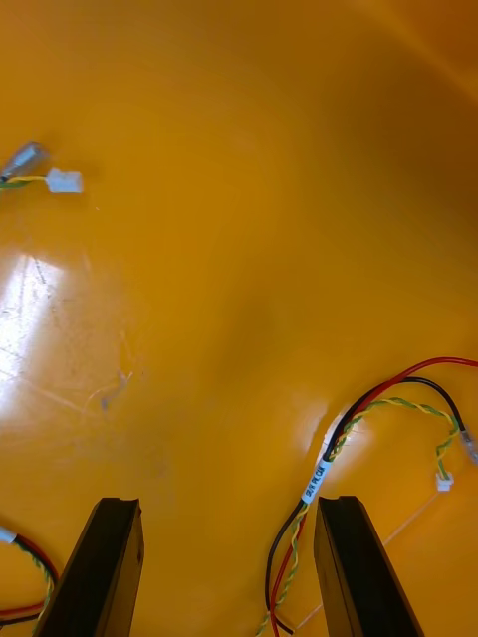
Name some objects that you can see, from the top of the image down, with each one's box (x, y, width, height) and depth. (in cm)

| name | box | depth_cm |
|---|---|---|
| wire harness | [0, 142, 84, 51] | 11.1 |
| wire harness | [256, 356, 222, 281] | 14.6 |
| wire harness | [0, 528, 59, 100] | 18.7 |

